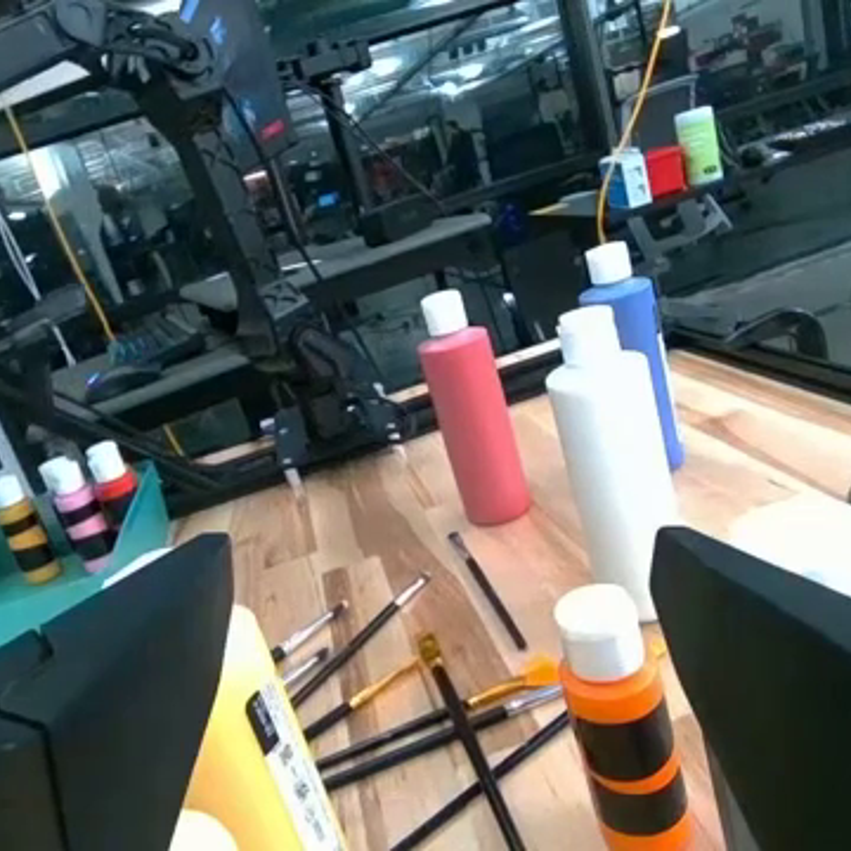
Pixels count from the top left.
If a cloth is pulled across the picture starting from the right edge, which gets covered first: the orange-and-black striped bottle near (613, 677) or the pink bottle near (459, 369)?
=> the orange-and-black striped bottle
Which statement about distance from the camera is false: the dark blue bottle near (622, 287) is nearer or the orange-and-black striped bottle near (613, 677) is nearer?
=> the dark blue bottle is nearer
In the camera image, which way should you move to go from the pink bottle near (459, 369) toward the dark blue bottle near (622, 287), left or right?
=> right
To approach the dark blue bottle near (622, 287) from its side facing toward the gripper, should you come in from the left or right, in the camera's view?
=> left
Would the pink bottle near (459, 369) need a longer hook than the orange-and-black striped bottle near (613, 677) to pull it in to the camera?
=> yes
